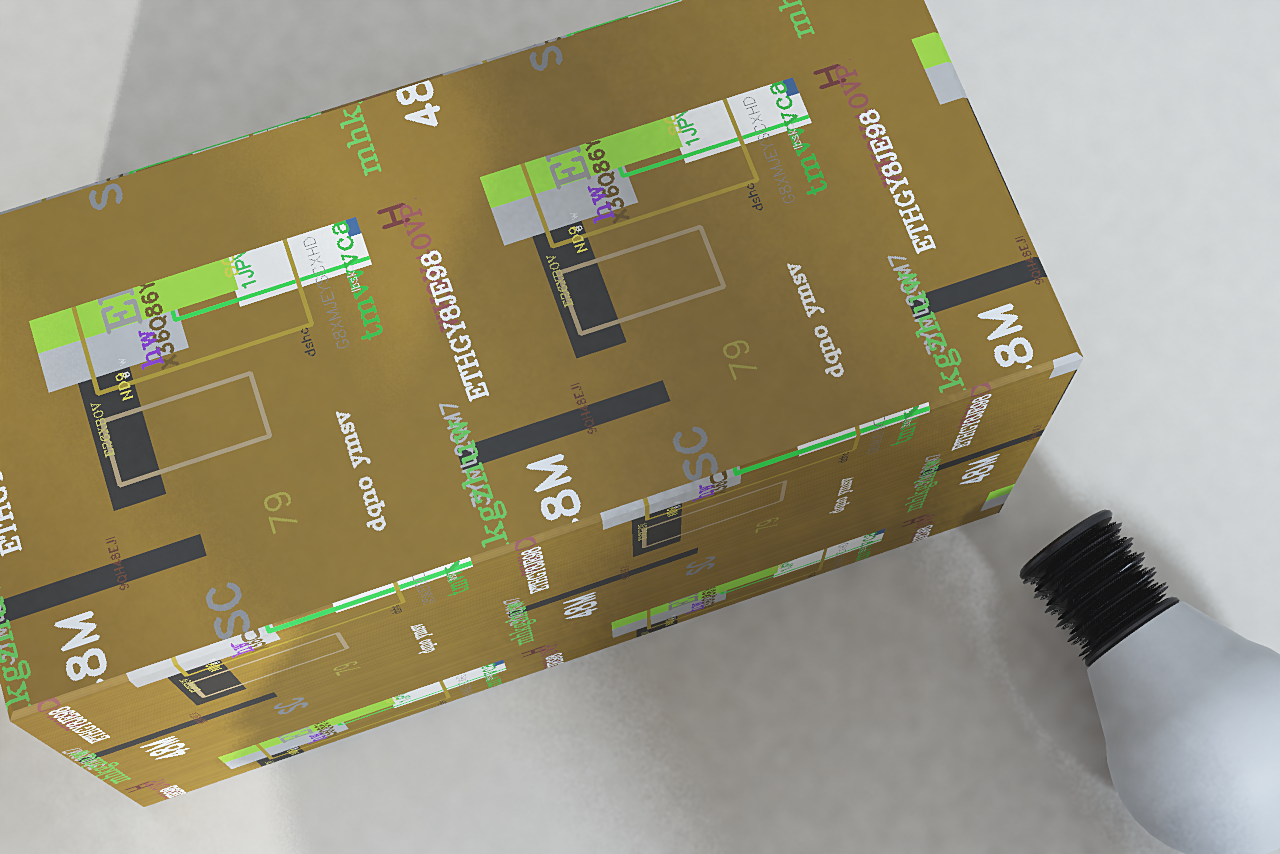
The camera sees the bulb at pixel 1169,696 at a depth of 28.9 cm.
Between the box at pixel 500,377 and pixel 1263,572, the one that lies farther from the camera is pixel 1263,572.
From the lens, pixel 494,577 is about 26.1 cm away.
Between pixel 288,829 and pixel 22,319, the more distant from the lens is pixel 288,829.
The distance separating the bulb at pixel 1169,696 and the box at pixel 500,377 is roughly 10.4 cm.
